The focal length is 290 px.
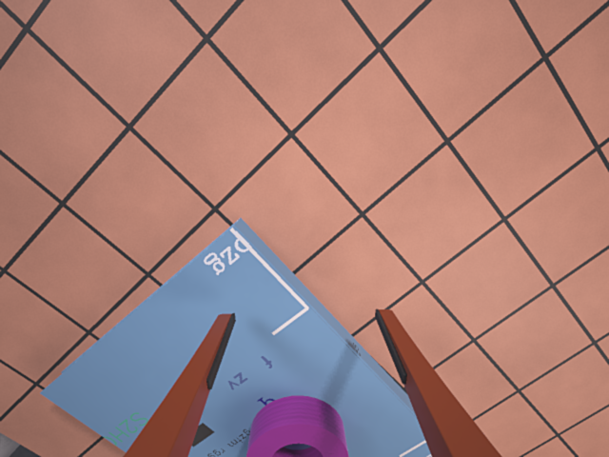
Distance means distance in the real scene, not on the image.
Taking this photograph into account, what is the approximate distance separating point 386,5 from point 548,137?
0.11 m

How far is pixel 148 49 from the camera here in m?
0.14

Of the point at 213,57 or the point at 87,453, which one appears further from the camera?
the point at 87,453

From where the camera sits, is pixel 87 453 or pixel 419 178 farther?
pixel 87 453

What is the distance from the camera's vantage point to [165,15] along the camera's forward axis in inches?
5.28

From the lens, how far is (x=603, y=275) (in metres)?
0.18

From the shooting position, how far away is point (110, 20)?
13.4 cm

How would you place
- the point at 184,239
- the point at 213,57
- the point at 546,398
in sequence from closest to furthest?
the point at 213,57
the point at 184,239
the point at 546,398

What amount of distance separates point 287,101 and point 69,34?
107mm

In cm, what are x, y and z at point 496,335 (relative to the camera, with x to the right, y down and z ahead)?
(12.8, 7.1, 19.1)

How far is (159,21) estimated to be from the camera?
0.442ft

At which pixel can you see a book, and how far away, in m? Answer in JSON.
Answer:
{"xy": [253, 367], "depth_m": 0.172}

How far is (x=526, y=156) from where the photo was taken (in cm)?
15.7

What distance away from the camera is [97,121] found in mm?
147

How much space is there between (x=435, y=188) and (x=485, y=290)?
77 mm

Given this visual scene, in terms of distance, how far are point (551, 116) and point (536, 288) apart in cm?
10.3

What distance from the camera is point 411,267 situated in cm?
17.5

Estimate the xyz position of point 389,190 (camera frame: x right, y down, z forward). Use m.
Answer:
(0.048, -0.021, 0.161)
